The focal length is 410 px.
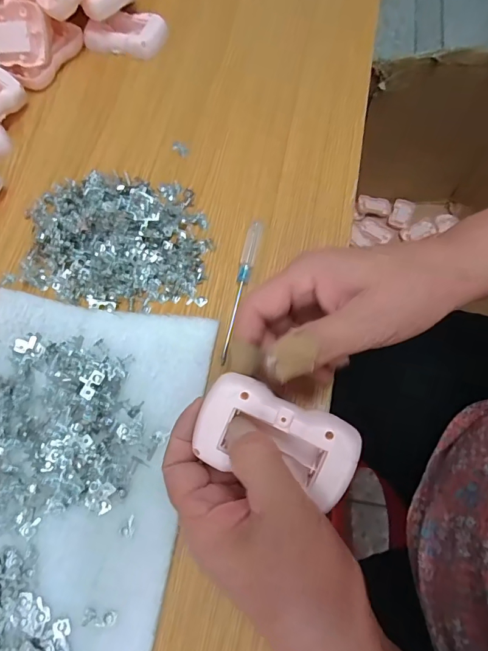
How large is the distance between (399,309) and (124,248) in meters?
0.212

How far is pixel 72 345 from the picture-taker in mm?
301

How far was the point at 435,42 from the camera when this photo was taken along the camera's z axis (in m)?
1.559

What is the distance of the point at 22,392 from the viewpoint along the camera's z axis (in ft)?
0.945

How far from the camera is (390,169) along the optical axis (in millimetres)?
1040

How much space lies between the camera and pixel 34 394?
0.945 feet

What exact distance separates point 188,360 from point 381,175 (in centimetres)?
93.2

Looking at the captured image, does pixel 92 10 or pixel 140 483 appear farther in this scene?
pixel 92 10

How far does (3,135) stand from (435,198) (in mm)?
1129

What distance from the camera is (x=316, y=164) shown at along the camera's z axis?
0.375 meters

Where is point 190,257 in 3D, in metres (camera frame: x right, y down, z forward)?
(-0.045, -0.056, 0.339)

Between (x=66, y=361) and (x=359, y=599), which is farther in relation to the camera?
(x=66, y=361)

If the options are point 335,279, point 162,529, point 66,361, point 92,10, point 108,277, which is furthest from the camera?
point 92,10

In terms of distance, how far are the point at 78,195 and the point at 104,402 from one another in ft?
0.626

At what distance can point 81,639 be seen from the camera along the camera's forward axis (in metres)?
0.236

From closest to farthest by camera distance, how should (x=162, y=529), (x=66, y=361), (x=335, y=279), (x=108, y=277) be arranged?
(x=335, y=279) → (x=162, y=529) → (x=66, y=361) → (x=108, y=277)

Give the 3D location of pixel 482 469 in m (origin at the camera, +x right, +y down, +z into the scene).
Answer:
(0.175, 0.108, 0.324)

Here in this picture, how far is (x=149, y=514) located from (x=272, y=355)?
0.137m

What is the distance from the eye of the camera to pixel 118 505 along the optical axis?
0.262m

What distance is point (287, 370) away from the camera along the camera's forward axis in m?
0.217

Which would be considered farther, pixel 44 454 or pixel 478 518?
pixel 478 518

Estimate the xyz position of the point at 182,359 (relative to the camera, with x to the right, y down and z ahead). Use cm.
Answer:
(-4.6, 2.5, 30.1)

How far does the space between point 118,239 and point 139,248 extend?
18mm
